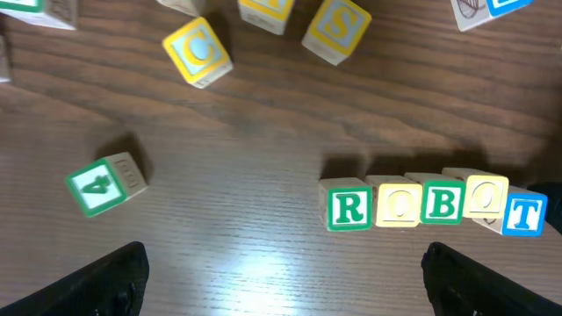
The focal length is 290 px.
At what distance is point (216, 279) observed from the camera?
0.732 ft

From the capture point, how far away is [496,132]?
0.723 ft

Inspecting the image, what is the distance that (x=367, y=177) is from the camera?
21.5 centimetres

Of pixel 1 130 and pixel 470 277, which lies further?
pixel 1 130

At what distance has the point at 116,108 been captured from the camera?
0.20m

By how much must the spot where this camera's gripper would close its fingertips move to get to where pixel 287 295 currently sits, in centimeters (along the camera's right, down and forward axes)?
(0.5, 7.6, 13.3)

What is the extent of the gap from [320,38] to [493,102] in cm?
14.8

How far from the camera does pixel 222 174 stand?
0.696ft

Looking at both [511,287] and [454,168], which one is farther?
[454,168]

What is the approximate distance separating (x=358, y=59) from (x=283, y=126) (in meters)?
0.07

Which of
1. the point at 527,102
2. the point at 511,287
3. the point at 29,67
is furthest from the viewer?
the point at 527,102

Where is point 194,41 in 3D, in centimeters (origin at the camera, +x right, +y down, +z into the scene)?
(-5.3, -7.0, 17.0)

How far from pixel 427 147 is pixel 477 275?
0.540 feet

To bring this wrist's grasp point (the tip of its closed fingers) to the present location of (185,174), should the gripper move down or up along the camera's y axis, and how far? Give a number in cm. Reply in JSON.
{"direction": "up", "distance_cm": 2.2}

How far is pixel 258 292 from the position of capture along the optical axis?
0.23 metres

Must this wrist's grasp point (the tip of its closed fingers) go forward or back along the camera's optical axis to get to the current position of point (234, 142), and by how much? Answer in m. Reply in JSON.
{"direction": "forward", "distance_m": 0.114}

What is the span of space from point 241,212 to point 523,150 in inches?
8.94

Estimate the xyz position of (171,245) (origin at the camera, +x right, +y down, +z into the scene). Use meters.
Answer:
(-0.085, 0.066, 0.217)

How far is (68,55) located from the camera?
19.5 cm

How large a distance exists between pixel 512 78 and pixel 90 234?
13.46 inches

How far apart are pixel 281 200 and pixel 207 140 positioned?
0.233 ft

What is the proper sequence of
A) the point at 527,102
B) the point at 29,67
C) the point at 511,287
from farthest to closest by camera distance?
the point at 527,102 > the point at 29,67 > the point at 511,287

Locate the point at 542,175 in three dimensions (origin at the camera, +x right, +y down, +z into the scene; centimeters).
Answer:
(20.9, 1.4, 22.7)

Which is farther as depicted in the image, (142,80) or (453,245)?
(453,245)

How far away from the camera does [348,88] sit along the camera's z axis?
0.21 meters

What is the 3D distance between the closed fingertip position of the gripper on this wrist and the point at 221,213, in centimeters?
13.0

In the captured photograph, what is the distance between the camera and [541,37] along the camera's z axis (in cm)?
21.3
